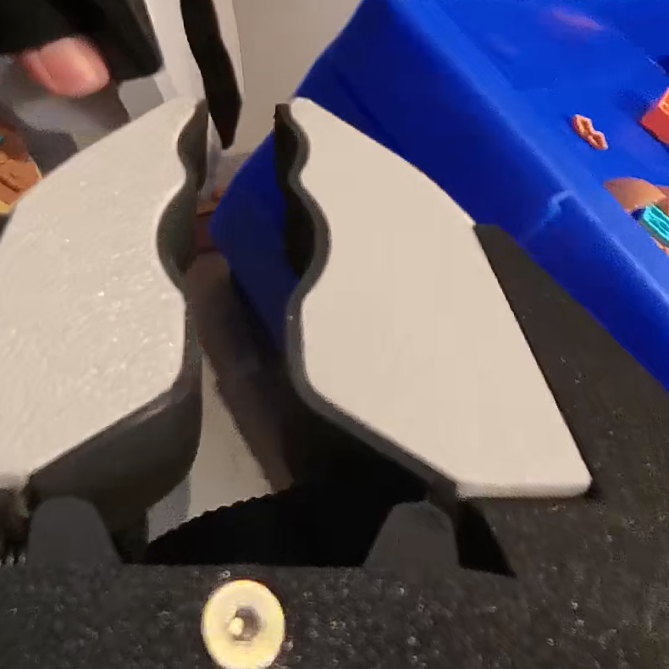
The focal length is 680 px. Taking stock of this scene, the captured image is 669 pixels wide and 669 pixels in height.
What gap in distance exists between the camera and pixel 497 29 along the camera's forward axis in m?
0.199

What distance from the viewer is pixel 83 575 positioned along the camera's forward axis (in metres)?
0.057

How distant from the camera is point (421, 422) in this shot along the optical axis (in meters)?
0.076

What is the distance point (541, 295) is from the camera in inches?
3.56

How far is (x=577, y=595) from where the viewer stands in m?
0.066

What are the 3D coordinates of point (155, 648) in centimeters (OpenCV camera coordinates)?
(-1.3, 2.1, 5.5)

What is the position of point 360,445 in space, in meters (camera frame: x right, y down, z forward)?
(0.002, 0.010, 0.074)

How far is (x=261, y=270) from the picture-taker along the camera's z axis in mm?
208

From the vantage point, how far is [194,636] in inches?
2.22

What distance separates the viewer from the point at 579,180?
0.462 ft

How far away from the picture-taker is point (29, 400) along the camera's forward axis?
0.071m

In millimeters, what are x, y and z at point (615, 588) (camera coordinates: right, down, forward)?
(22, 19, 68)
